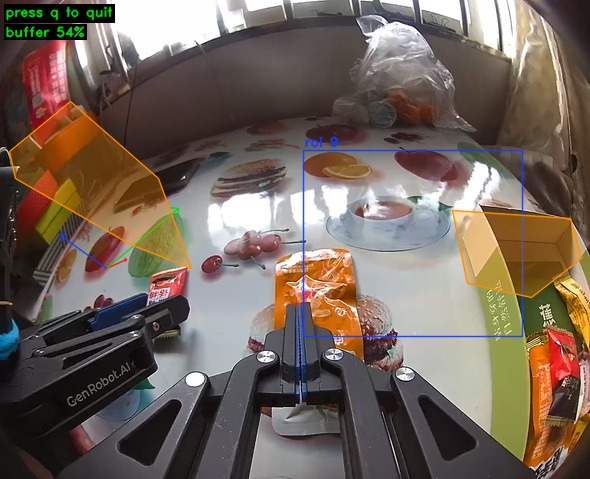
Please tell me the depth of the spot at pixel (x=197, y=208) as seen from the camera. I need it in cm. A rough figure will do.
It's roughly 24 centimeters from the lens.
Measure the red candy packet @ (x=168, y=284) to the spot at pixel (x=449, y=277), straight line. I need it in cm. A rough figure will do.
The distance is about 21 centimeters.
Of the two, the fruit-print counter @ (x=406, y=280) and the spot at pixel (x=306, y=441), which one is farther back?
The fruit-print counter @ (x=406, y=280) is the farther one.
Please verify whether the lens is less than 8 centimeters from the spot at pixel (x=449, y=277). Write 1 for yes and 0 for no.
0
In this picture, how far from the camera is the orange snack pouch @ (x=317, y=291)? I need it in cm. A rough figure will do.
Depth: 14 centimeters.
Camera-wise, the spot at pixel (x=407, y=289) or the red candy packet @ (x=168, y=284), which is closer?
Going with the spot at pixel (x=407, y=289).
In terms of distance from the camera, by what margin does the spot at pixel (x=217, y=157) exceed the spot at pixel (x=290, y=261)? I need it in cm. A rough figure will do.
That's about 17 centimeters.
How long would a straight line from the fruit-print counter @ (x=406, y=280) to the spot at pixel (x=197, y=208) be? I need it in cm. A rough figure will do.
Straight line: 22 centimeters.
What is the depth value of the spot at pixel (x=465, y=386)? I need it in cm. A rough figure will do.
About 8 centimeters from the camera.
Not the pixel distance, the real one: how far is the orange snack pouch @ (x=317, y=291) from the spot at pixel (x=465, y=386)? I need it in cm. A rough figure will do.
Best guess: 11 centimeters.
